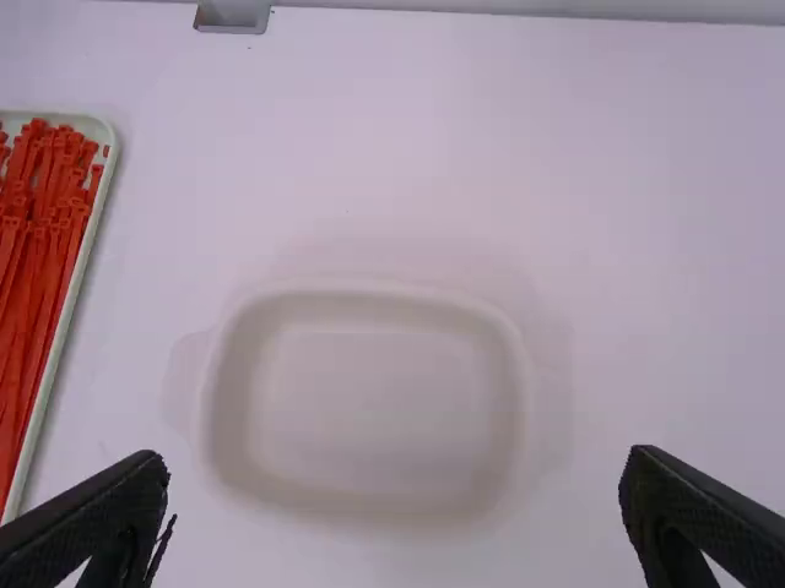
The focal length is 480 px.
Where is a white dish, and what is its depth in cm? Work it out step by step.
Location: (363, 398)
Edges: (209, 383), (519, 417)
Size in the image = sqrt((519 - 209)^2 + (417 - 383)^2) = 312 px
Real size ≈ 18.5 cm
Depth = focal length * real size / size in the image = 480 * 18.5 / 312 = 28.5 cm
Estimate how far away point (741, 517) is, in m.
0.06
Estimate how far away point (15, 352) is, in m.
0.33
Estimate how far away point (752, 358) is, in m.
0.32
